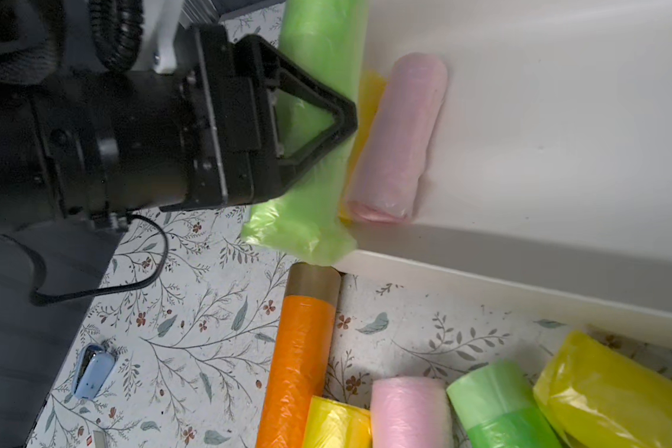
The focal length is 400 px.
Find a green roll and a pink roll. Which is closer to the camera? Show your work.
Green roll: pixel (323, 21), depth ≈ 21.1 cm
Pink roll: pixel (400, 138), depth ≈ 31.7 cm
Comparison: 21.1 < 31.7
Closer: green roll
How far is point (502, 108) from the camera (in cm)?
32.7
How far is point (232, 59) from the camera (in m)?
0.158
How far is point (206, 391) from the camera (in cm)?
39.7
